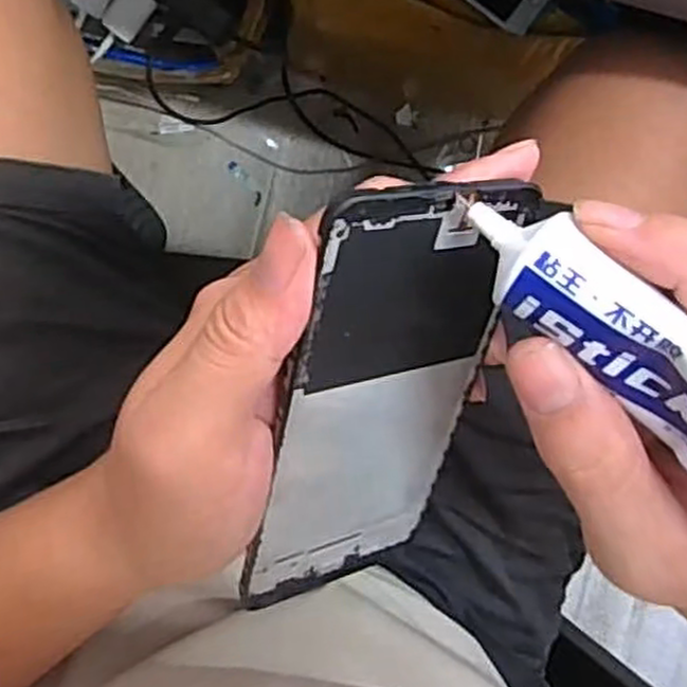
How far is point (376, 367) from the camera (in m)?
0.239
